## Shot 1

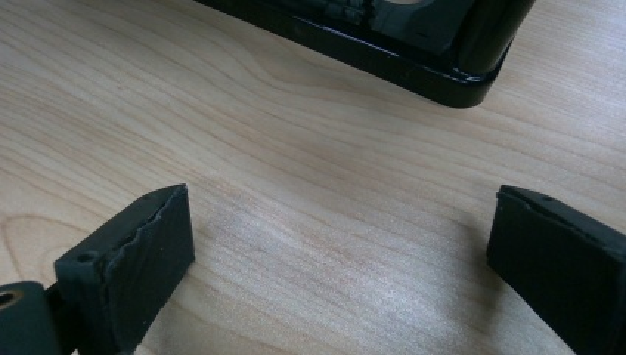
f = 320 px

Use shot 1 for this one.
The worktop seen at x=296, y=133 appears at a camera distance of 12 centimetres.
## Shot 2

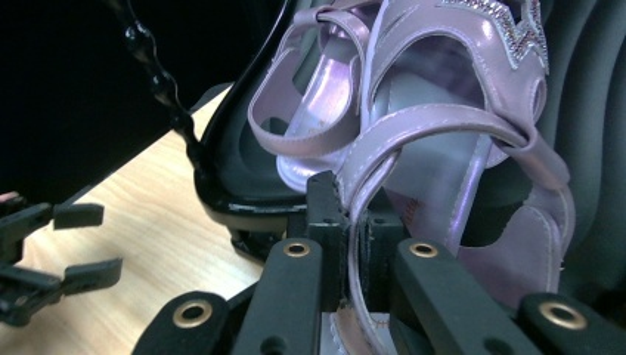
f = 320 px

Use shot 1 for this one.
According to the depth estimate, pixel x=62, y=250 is 10 centimetres from the camera.
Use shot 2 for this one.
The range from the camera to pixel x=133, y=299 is 30 centimetres.
